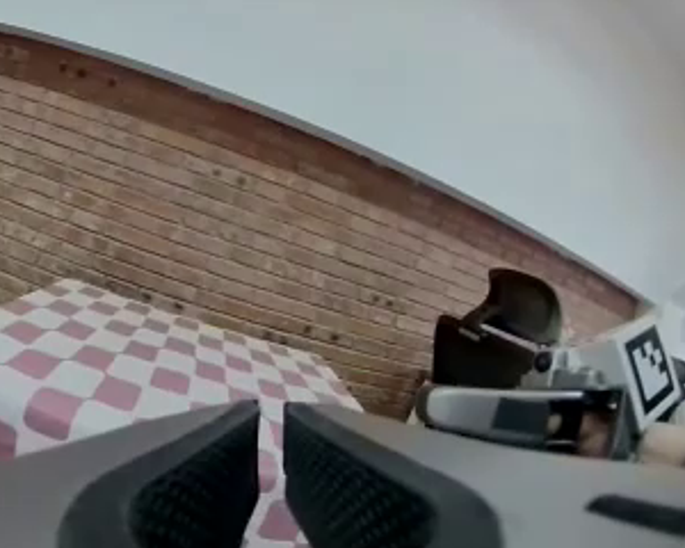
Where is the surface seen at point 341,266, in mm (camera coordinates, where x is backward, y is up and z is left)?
(-1255, 28, 3)

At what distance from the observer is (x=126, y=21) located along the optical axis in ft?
2.466

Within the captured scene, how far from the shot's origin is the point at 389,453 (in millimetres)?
85

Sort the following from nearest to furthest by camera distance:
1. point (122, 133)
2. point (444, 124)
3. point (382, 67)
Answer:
point (122, 133) < point (382, 67) < point (444, 124)

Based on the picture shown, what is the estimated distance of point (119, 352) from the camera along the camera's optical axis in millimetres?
566

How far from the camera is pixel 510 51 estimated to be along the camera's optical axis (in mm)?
1248

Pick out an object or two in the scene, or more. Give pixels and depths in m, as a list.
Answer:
- tablecloth (74,357): 0.469 m

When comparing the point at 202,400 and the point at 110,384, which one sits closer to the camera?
the point at 110,384

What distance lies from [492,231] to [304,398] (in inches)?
44.72

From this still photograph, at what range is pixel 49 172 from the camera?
848 mm

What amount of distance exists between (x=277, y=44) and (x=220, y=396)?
1.007 m

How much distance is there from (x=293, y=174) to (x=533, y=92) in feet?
3.620

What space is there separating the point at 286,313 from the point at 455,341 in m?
0.574

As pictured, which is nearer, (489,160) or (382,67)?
(382,67)

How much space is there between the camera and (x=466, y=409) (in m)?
0.222

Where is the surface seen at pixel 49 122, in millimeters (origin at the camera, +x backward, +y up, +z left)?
(-818, 493, 962)

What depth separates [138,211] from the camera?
0.979 meters

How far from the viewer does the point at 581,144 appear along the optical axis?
145.9 cm
